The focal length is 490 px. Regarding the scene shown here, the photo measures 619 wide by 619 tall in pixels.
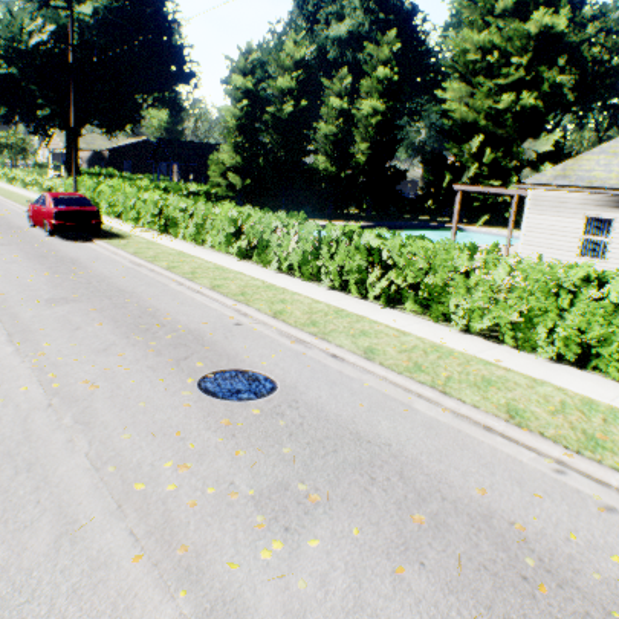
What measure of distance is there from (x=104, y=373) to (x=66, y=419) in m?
1.36

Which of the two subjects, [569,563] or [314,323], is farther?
[314,323]

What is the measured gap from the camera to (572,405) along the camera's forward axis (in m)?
7.05

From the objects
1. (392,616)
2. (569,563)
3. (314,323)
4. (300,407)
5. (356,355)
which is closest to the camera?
(392,616)

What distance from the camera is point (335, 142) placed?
138ft

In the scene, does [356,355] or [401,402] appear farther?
[356,355]

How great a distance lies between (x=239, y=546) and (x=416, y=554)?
57.5 inches

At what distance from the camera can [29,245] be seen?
1671 centimetres

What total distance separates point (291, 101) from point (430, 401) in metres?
34.7

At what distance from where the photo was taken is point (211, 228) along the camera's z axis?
18.6 meters

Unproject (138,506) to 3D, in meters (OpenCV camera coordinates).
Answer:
(-1.52, 1.74, 4.42)

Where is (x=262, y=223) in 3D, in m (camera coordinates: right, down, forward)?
(-1.50, -2.74, 15.35)

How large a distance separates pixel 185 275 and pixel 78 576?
1035cm

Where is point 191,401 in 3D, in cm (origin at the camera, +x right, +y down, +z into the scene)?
(-154, 118, 646)

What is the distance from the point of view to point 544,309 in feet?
28.8

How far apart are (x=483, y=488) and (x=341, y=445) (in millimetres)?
1562

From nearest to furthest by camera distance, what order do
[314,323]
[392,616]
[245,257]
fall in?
[392,616], [314,323], [245,257]

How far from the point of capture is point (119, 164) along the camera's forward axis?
65.6m

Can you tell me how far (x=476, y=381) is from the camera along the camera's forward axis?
7.66 m

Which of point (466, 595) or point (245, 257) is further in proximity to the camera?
point (245, 257)

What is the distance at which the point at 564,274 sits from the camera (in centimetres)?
859

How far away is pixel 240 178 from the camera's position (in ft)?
123

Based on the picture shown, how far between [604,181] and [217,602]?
1755 centimetres
